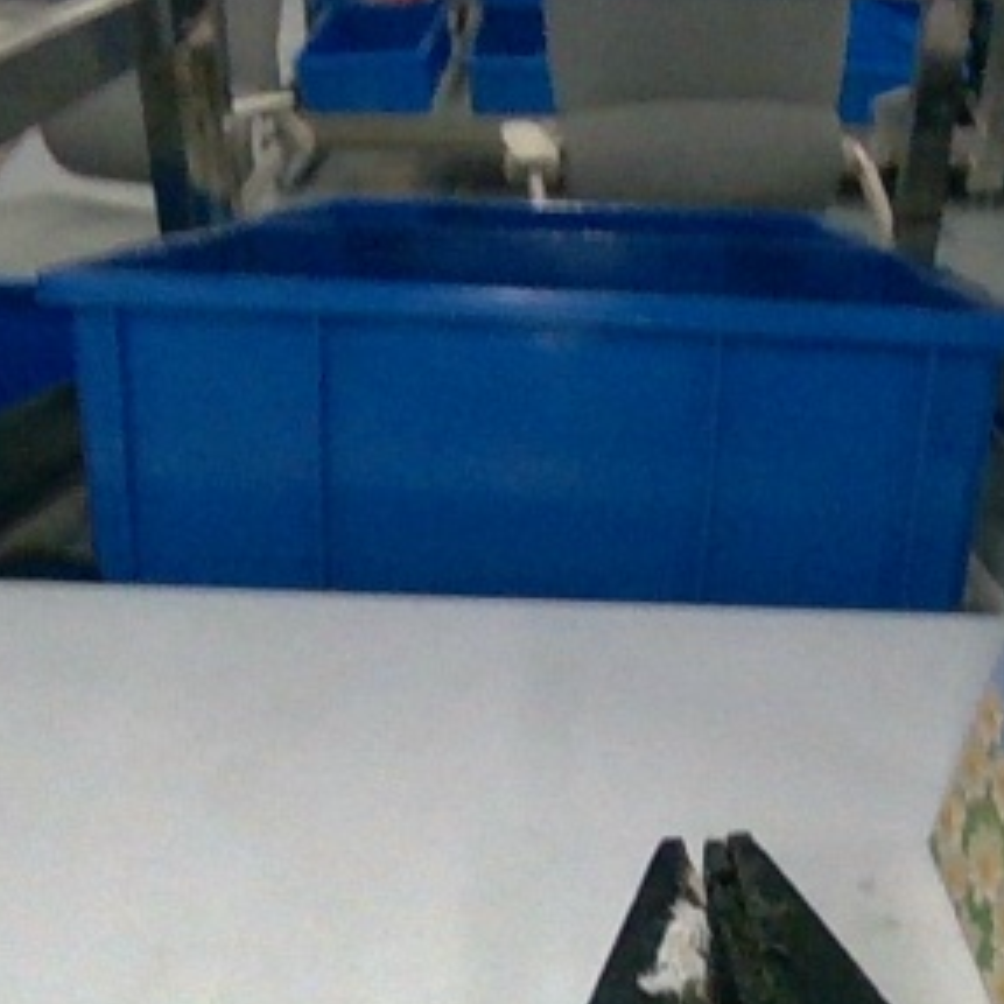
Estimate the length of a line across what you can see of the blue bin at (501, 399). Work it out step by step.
Real size ≈ 43.6 cm
Opposite edges: (82, 384), (990, 418)
Size in the image = √((990 - 82)² + (418 - 384)²) = 909 px
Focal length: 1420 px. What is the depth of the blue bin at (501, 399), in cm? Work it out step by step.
Depth = focal length × real size / size in the image = 1420 × 43.6 / 909 = 68.1 cm
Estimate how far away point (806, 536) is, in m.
0.695
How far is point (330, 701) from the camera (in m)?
0.578
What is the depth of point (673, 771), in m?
0.537
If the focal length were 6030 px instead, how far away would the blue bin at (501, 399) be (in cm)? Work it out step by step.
Depth = focal length × real size / size in the image = 6030 × 43.6 / 909 = 289.2 cm
